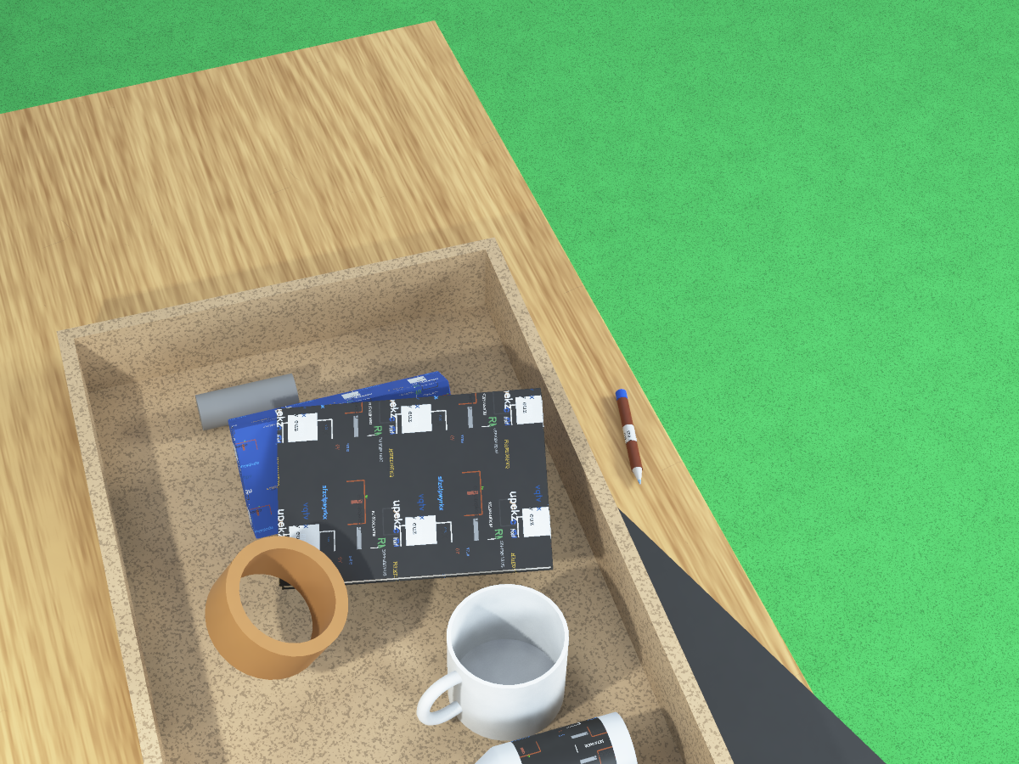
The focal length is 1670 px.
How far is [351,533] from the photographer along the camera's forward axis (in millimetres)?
1316

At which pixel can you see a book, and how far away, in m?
[418, 485], 1.324 m

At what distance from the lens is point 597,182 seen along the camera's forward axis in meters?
3.046

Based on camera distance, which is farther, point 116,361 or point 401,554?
point 116,361

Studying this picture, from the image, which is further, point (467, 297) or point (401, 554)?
point (467, 297)

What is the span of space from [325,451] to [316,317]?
0.712 feet

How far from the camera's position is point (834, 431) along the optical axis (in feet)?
8.766

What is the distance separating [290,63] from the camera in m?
1.816

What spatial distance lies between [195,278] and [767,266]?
1515 millimetres

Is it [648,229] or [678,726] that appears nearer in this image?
[678,726]

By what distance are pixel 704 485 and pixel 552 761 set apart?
141.8 cm

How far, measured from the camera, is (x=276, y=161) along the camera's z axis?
5.616ft

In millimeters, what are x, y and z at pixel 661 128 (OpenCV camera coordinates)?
(286, -478, 3149)

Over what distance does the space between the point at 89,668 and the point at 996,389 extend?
182.7 centimetres

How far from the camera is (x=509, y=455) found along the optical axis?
1.327 meters

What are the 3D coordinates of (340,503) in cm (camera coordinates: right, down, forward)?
(-13.4, 9.7, 132.5)

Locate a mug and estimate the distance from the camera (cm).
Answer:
[502,654], 132.5 cm

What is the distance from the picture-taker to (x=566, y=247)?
2.935 metres

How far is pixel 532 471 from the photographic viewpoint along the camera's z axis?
132.1 cm
